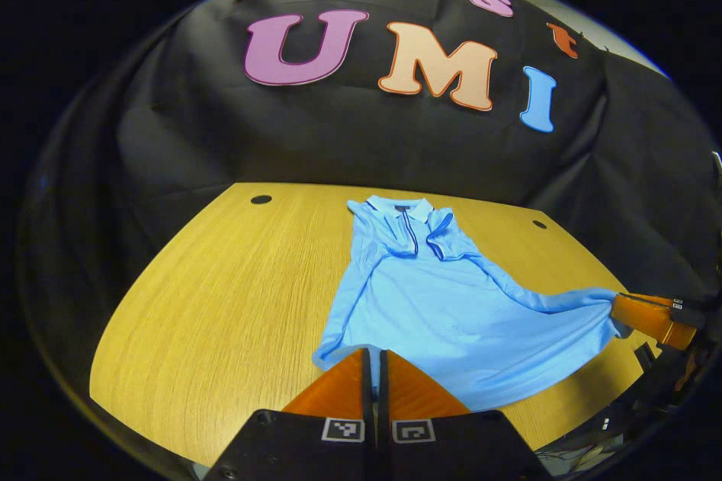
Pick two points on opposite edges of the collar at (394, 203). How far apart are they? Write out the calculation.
True span: about 15.1 cm
Edges: (370, 197), (431, 212)
Apparent span = sqrt((431 - 370)^2 + (212 - 197)^2) = 63 px
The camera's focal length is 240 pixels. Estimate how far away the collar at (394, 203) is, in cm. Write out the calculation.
Depth = focal length * true span / apparent span = 240 * 15.1 / 63 = 57.5 cm
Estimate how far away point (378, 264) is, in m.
0.38
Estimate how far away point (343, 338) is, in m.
0.26
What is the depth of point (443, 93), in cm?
48.5
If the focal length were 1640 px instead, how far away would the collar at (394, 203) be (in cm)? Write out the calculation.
Depth = focal length * true span / apparent span = 1640 * 15.1 / 63 = 393.1 cm
